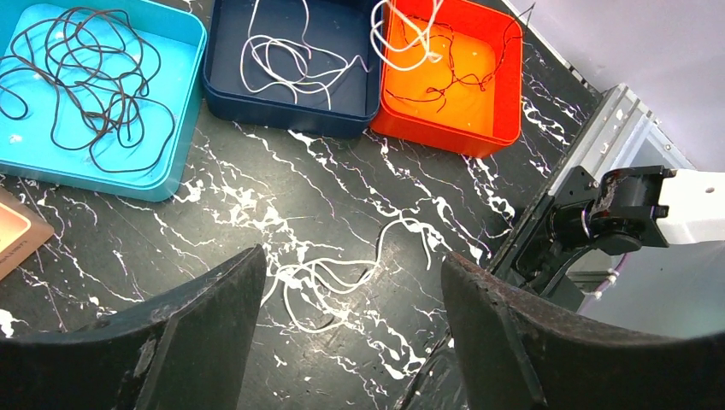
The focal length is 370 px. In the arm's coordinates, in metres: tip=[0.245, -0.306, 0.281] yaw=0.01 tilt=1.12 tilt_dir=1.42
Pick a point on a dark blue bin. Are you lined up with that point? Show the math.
Dark blue bin: pixel (338, 30)
Where the gripper would land, going straight down: (277, 276)
Offset right in the image ≈ 0.062 m
Offset up in the image ≈ 0.310 m
Image right, in the arm's axes = (cos(yaw), sin(yaw)) = (cos(0.01), sin(0.01)) = (1.000, 0.010)
Image up, in the arm's axes = (-sin(yaw), cos(yaw)) = (-0.010, 1.000)
Move = offset right × image right + offset up × image up = 0.062 × (1.000, 0.010) + 0.310 × (-0.010, 1.000) = (0.059, 0.311) m
Target = tip + move = (0.245, -0.306) + (0.059, 0.311) = (0.304, 0.005) m
Length of the move = √(0.059² + 0.311²) = 0.317 m
Lined up (within 0.02 m)? 0.317 ≥ 0.02, so no
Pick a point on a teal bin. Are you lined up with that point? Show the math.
Teal bin: pixel (185, 33)
Where the gripper would land, going straight down: (277, 276)
Offset right in the image ≈ -0.112 m
Offset up in the image ≈ 0.253 m
Image right, in the arm's axes = (cos(yaw), sin(yaw)) = (cos(0.01), sin(0.01)) = (1.000, 0.010)
Image up, in the arm's axes = (-sin(yaw), cos(yaw)) = (-0.010, 1.000)
Move = offset right × image right + offset up × image up = -0.112 × (1.000, 0.010) + 0.253 × (-0.010, 1.000) = (-0.115, 0.252) m
Target = tip + move = (0.245, -0.306) + (-0.115, 0.252) = (0.130, -0.054) m
Length of the move = √((-0.115)² + 0.252²) = 0.277 m
Lined up (within 0.02 m)? 0.277 ≥ 0.02, so no
